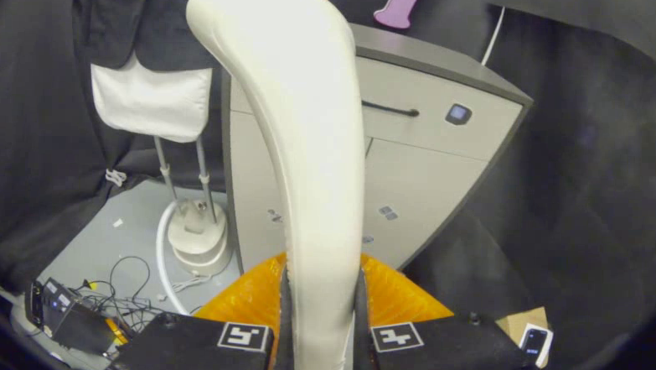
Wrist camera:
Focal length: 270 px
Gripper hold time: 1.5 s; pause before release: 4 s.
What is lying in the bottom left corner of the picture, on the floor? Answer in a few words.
Tangled cables and black electronics
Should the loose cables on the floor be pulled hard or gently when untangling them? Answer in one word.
Gently
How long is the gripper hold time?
The gripper hold time is 1.5 s.
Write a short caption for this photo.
A gripper holds a long, curved white object in front of a cabinet in a room draped with black fabric.
How far is it from the grey cabinet located at (430,134) over to the spot at pixel (504,180), in mm? Roughly is fine. Tell me briefly.
It's about 541 millimeters.
